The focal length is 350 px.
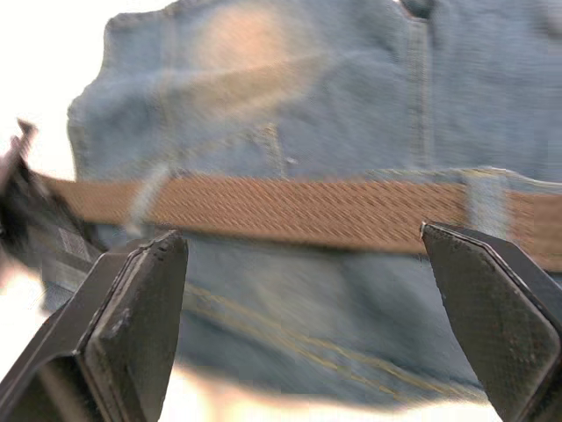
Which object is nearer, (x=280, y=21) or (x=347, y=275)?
(x=347, y=275)

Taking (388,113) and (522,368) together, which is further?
(388,113)

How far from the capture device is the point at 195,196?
0.653 ft

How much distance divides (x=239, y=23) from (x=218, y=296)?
0.202m

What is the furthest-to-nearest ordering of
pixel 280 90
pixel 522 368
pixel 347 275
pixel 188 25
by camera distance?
pixel 188 25
pixel 280 90
pixel 347 275
pixel 522 368

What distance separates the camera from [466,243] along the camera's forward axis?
7.9 cm

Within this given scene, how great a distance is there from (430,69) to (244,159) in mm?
115

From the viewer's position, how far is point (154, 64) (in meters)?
0.276

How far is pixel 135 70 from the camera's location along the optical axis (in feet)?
0.917

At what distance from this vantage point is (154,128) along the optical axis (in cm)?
24.4

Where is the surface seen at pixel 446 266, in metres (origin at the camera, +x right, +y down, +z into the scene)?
(0.044, 0.016, 0.090)

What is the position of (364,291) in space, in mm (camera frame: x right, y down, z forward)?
(38, 37, 150)

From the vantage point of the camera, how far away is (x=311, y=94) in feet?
0.683

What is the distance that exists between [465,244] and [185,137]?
0.191 m

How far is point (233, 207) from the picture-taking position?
187 mm

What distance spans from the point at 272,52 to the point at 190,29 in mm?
88

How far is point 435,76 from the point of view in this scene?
184 millimetres

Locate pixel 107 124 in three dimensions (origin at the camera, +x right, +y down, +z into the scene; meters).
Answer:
(-0.128, -0.060, 0.257)

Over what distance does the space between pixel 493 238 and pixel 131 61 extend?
30.1 centimetres

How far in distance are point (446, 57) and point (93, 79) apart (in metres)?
0.272

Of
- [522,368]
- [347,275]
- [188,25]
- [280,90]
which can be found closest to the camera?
[522,368]

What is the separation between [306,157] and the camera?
18.9 cm

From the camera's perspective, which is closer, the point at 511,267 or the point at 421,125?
the point at 511,267
